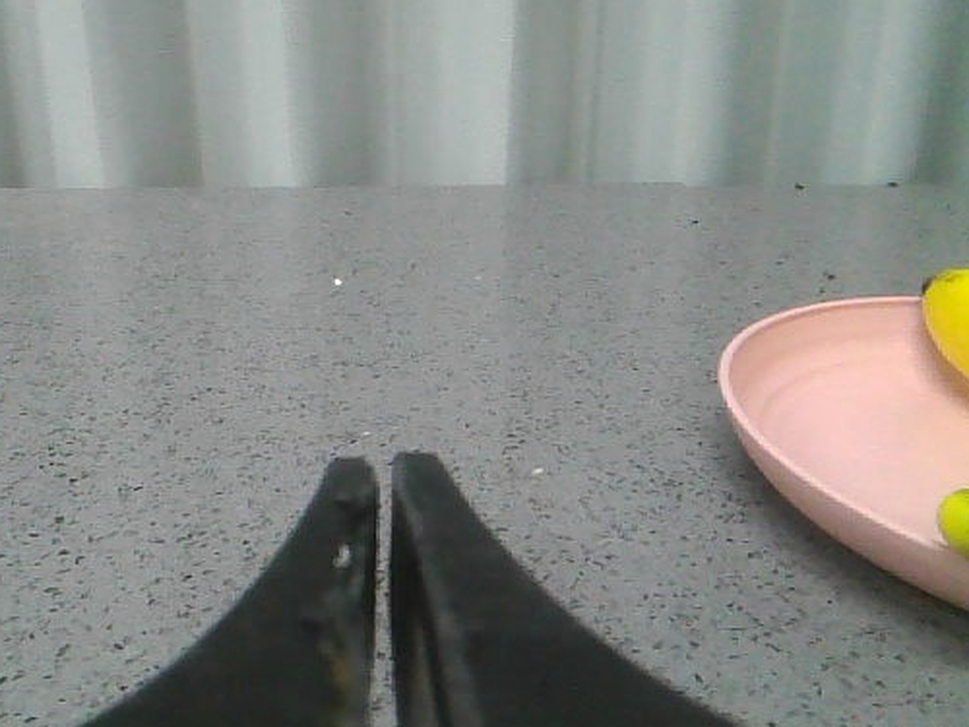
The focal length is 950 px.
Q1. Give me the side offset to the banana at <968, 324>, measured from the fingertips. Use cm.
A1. right by 21 cm

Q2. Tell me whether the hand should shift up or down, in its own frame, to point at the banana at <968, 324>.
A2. down

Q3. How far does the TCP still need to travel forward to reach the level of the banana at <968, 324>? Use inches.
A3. 8 in

